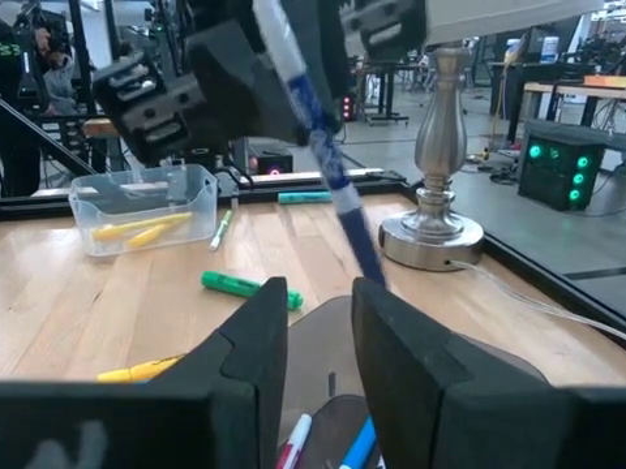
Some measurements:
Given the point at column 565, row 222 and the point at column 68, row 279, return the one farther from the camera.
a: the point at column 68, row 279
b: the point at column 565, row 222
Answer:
b
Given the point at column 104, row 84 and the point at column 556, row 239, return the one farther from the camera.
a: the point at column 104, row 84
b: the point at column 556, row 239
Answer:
b
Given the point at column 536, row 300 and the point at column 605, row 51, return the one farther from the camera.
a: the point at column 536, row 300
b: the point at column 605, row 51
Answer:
b
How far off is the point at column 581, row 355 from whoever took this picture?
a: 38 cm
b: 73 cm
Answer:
a
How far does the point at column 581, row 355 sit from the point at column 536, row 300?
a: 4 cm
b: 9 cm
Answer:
b
